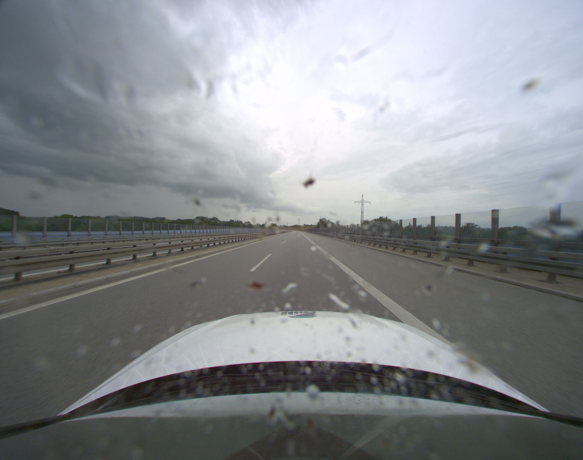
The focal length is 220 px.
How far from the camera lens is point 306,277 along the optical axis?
22.9 feet

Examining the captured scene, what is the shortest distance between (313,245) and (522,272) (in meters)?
15.2

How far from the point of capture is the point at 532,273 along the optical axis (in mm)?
6781

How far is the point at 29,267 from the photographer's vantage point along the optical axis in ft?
18.4

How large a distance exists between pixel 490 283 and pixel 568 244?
278 centimetres

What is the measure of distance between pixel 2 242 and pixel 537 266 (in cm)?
3027

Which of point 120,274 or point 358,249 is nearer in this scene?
point 120,274

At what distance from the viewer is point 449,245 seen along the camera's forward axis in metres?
9.76

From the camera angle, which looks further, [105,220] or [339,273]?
[105,220]

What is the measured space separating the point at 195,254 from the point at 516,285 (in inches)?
560

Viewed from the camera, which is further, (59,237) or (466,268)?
(59,237)

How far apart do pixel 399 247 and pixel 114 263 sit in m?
17.1

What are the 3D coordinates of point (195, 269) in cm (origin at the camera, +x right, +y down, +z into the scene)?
(-398, 160, 863)

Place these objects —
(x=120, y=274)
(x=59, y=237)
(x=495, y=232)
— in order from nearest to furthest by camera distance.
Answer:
(x=120, y=274)
(x=495, y=232)
(x=59, y=237)

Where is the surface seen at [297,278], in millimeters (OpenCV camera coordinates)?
(44, 1539, 6880)

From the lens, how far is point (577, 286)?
5.26 m

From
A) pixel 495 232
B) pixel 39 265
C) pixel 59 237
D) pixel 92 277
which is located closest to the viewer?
pixel 39 265

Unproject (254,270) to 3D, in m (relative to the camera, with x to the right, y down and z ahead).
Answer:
(-1.57, 1.57, 8.28)

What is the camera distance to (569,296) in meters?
4.73

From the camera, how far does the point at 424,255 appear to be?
1155 centimetres

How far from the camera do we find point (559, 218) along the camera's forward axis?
6.76 m

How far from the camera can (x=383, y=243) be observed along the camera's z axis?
1638 centimetres

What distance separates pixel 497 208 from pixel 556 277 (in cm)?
336
